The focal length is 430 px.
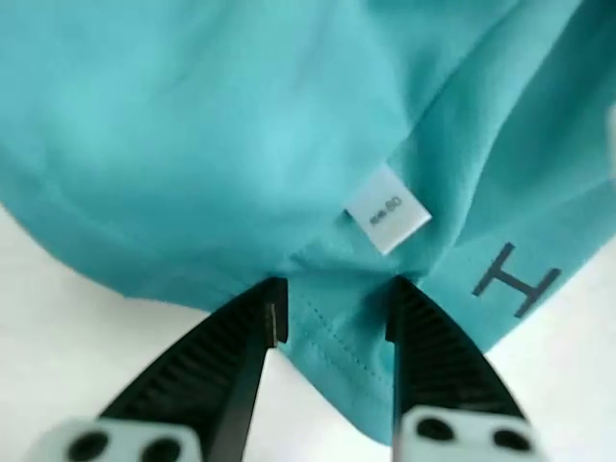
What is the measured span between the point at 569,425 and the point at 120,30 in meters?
0.20

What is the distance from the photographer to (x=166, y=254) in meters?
0.13

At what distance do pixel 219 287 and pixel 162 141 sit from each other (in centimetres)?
4.6

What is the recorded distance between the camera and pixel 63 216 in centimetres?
12.5

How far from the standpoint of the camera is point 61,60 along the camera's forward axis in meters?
0.12

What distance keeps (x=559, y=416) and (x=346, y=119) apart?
0.13 m

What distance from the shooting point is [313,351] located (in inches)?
5.57

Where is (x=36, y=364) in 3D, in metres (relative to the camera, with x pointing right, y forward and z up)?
(-0.089, 0.143, -0.044)

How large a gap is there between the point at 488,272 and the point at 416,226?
0.03 m

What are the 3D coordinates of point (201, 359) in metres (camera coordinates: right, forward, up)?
(-0.023, 0.095, -0.028)

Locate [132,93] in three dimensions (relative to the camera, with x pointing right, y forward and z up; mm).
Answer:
(-48, 120, 38)

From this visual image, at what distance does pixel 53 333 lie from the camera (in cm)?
13.8

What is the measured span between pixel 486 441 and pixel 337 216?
0.235ft

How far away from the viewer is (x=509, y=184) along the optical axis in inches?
4.98

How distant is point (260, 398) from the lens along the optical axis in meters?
0.15

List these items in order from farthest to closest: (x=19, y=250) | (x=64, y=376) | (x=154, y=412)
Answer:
1. (x=64, y=376)
2. (x=19, y=250)
3. (x=154, y=412)

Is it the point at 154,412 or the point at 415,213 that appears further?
the point at 415,213

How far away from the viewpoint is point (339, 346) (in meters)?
0.14

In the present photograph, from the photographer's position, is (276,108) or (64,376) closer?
(276,108)

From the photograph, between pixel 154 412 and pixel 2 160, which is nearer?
pixel 154 412

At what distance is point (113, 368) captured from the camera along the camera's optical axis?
14.4cm

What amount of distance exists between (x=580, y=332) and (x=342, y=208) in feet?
0.30

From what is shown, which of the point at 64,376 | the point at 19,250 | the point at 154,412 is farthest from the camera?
the point at 64,376
